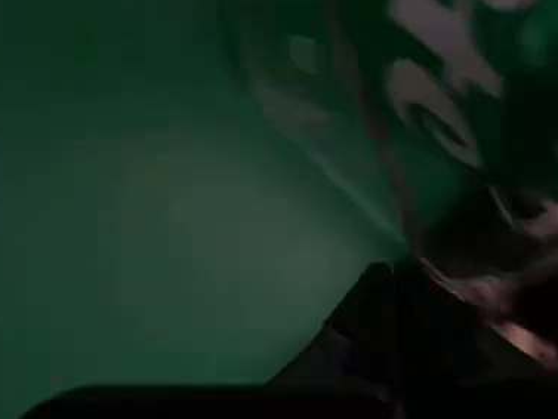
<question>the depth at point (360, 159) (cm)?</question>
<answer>20.8</answer>
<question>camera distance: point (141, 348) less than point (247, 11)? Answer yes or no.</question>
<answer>no</answer>
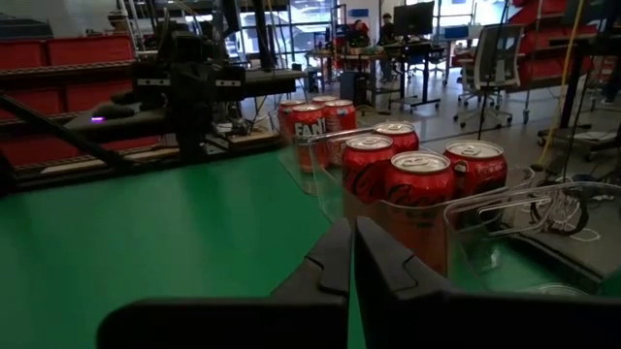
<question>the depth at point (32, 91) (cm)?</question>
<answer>215.0</answer>
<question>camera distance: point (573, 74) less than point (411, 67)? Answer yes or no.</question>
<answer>yes</answer>
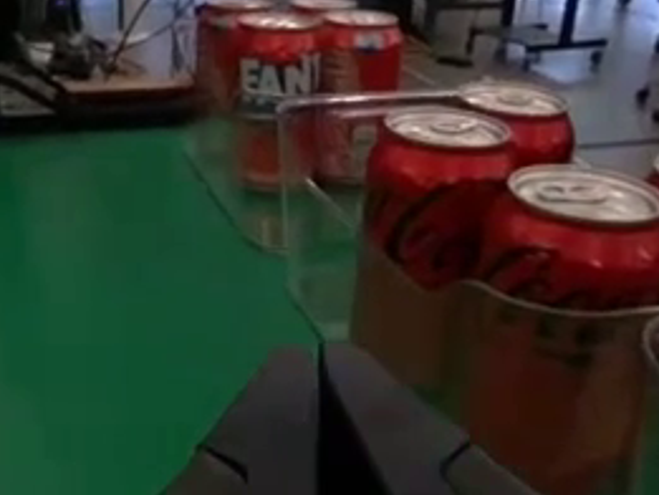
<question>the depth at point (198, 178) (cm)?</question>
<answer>64.5</answer>
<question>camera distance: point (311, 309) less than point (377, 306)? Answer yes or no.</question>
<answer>no</answer>
